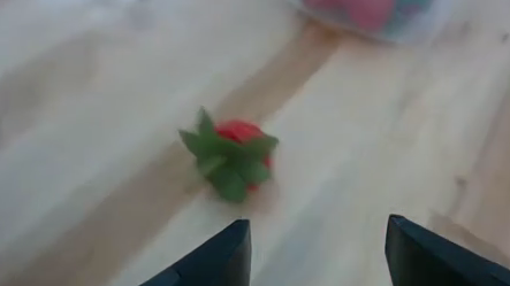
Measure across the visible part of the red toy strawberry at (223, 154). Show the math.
Physical span ≈ 2.9 cm
Endpoints: (204, 175), (253, 125)
Span in pixels = √((253 − 204)² + (175 − 125)²) = 70 px
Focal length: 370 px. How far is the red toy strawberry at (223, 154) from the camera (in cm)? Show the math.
Depth = focal length × physical span / span in pixels = 370 × 2.9 / 70 = 15.3 cm
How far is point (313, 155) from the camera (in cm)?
18.5
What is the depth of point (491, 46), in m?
0.244
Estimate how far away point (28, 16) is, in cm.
22.7
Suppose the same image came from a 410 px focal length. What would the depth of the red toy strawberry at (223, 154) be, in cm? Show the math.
Depth = focal length × physical span / span in pixels = 410 × 2.9 / 70 = 17.0 cm
